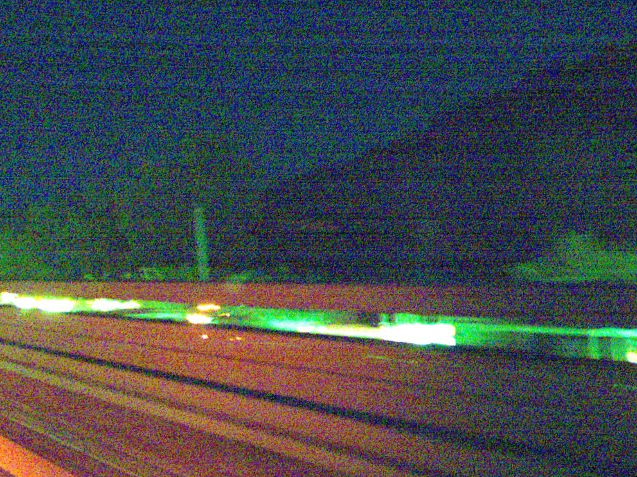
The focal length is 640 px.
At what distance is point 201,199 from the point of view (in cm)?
7957

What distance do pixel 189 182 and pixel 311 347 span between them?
61.7 m

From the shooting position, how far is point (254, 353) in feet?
68.6

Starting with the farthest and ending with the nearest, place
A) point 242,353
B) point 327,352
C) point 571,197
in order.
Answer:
1. point 571,197
2. point 327,352
3. point 242,353

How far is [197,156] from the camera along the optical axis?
83.5m

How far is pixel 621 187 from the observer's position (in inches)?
1373

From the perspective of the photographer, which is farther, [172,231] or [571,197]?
[172,231]

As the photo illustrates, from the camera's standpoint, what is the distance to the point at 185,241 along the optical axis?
8259cm

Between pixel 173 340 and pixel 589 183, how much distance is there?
35.2 meters

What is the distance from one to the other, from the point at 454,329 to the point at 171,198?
8113cm

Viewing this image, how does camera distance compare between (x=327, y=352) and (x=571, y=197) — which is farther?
(x=571, y=197)

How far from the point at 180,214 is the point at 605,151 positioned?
54827 mm

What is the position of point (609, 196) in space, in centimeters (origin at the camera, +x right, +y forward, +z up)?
(1836, 3835, 264)

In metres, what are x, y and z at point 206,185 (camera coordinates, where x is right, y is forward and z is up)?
(-13.29, 81.57, 6.30)

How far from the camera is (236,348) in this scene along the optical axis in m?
21.0

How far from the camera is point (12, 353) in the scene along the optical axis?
12.2 m

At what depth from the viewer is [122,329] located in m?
16.1

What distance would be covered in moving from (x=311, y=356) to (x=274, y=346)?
2280mm

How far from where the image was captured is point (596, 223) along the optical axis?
4464 centimetres

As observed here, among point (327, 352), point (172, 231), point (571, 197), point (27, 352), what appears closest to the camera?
point (27, 352)

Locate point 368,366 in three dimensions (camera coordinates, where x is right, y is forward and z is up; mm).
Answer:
(1615, 20255, -3971)

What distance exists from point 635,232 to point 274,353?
2645 cm

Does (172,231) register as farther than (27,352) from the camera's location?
Yes
